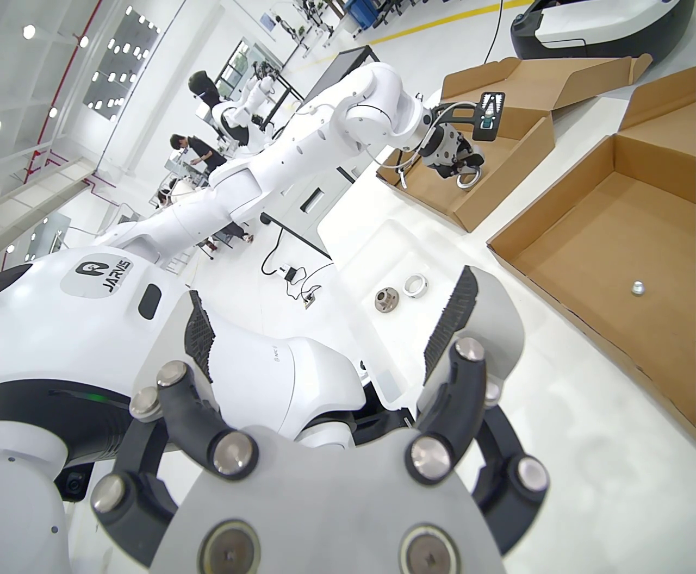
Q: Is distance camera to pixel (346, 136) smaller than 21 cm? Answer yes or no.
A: no
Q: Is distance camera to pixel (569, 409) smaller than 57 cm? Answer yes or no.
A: yes
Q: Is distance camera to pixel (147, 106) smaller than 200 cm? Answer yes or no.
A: no
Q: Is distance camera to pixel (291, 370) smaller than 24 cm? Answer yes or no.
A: no
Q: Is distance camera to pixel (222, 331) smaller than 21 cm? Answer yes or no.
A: no
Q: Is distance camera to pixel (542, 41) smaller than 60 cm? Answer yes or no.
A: no
